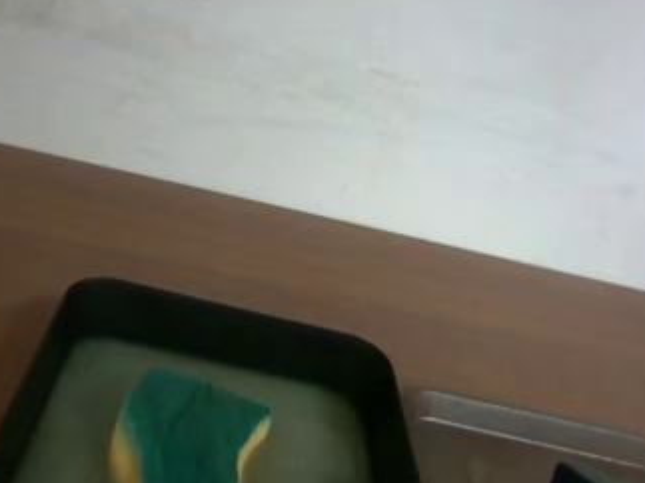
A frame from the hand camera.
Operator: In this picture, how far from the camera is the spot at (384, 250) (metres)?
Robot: 0.629 m.
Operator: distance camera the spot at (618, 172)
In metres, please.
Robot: 0.677 m.
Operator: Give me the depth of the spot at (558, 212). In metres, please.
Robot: 0.689 m.
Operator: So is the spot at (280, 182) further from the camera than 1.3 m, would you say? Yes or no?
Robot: No.
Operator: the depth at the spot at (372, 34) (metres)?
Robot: 0.587 m.
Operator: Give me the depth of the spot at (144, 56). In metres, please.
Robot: 0.569 m.
